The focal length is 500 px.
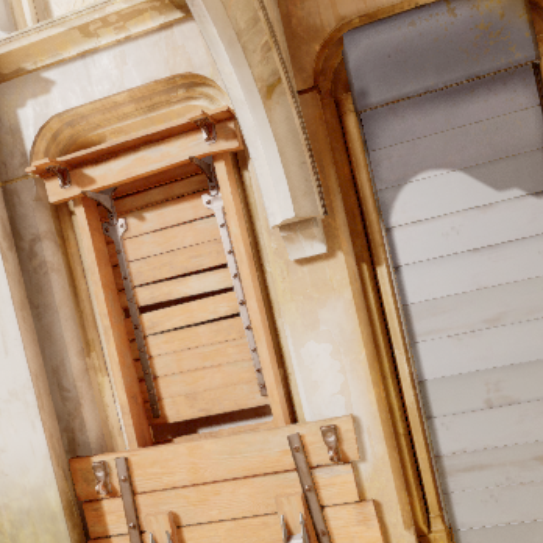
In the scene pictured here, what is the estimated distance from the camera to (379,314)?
3.42 metres

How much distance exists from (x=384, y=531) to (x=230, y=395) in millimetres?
1498

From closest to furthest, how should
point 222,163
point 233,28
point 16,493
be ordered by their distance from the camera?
1. point 233,28
2. point 222,163
3. point 16,493

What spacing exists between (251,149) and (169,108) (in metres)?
1.04

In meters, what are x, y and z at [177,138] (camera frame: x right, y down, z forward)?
(-0.63, -0.91, 3.70)

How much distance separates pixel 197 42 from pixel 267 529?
137 inches

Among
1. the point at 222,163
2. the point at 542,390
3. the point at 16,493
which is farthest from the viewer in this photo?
the point at 16,493

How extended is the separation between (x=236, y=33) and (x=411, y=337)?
2174mm

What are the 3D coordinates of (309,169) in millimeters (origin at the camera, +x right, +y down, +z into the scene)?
(265, -642, 3244)

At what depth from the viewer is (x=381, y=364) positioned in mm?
3394

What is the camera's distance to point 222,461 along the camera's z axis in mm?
3616

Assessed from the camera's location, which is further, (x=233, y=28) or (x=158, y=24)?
(x=158, y=24)

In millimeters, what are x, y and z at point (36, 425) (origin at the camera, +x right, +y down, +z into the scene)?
(-1686, 1145, 3872)

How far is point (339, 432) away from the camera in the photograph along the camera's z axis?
11.0 ft

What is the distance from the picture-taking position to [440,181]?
3.36 m

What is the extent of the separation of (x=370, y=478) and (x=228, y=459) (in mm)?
1032

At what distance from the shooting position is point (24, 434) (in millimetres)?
3905

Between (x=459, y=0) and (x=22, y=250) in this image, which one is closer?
(x=459, y=0)

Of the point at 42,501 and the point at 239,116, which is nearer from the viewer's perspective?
the point at 239,116

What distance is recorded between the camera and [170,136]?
379 centimetres

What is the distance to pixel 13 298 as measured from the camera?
13.0ft

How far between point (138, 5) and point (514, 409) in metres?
3.79

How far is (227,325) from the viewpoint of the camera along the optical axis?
3865 mm
